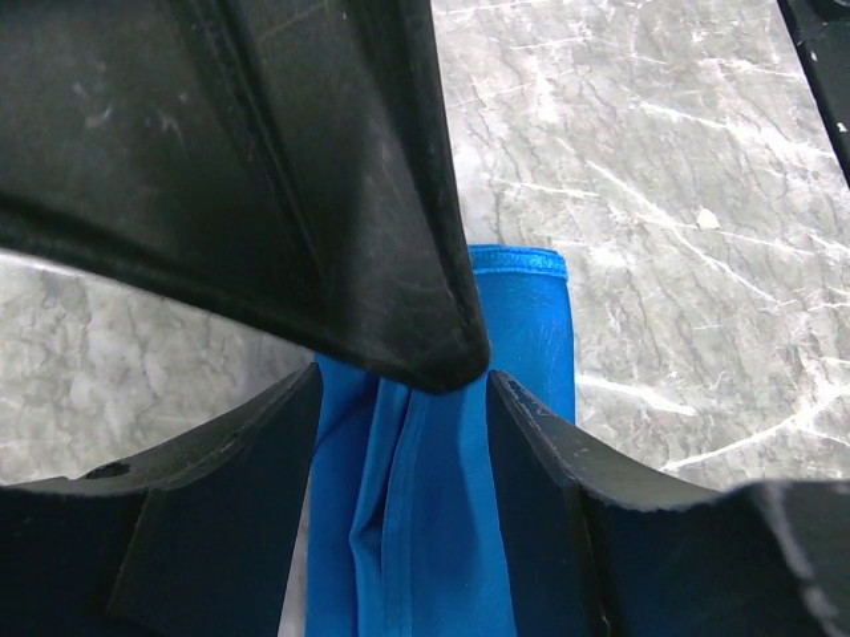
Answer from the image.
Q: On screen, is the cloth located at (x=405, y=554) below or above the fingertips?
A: Below
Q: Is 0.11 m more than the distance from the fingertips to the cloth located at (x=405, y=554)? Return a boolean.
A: True
